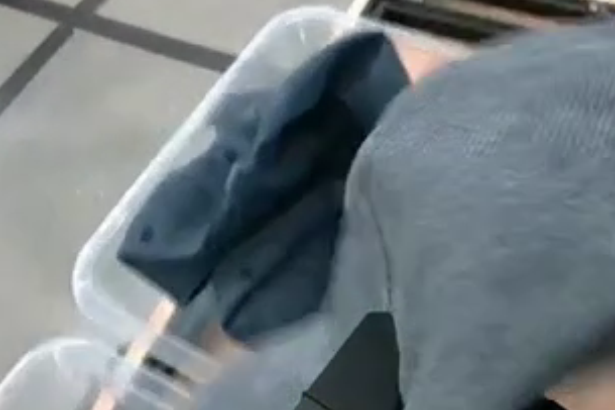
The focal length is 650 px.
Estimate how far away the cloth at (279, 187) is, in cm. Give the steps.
Real span ≈ 17.7 cm
Edge pixels: (194, 306), (387, 39)
Span in the image = sqrt((387 - 194)^2 + (306 - 39)^2) = 329 px
Depth = focal length * real span / span in the image = 650 * 17.7 / 329 = 35.0 cm
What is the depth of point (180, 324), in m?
0.352
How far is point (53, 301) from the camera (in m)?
1.502
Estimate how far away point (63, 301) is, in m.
1.500
